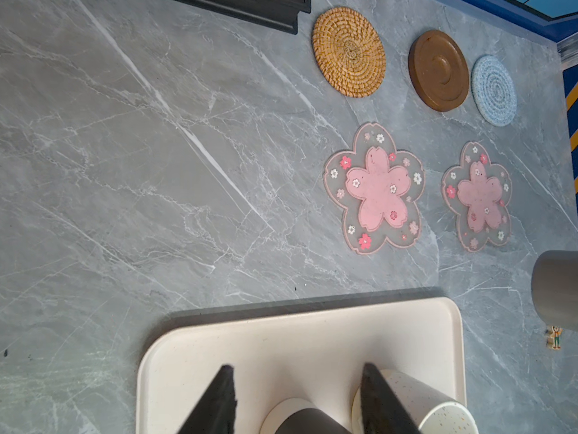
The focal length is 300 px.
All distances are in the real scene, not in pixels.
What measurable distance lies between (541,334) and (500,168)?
261 millimetres

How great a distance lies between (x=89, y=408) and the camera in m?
0.253

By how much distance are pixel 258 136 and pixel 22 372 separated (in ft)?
0.878

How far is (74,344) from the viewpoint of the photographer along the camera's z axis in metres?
0.252

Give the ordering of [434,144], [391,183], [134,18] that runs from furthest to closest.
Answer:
[434,144] > [391,183] > [134,18]

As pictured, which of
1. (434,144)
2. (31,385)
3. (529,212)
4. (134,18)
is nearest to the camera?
(31,385)

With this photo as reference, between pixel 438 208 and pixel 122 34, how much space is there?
413 millimetres

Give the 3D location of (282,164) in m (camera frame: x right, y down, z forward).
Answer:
(-0.007, -0.054, 0.331)

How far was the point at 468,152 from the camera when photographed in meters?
0.444

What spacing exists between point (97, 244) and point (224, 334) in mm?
133

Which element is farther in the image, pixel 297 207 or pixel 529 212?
pixel 529 212

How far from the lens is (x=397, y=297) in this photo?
378 millimetres

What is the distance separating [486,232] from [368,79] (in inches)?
10.95

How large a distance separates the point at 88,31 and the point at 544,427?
2.515 feet

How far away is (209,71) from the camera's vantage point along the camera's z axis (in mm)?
308

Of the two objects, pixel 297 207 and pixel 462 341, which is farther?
pixel 462 341

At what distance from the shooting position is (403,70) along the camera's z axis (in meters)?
0.410

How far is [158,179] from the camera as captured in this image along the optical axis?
28.3 cm

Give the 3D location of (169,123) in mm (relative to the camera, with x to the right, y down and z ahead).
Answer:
(-113, -83, 290)

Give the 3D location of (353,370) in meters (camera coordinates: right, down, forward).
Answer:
(0.073, 0.161, 0.344)

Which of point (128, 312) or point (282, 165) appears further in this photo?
point (282, 165)

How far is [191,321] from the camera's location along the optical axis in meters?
0.286

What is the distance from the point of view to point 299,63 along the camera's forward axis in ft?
1.141
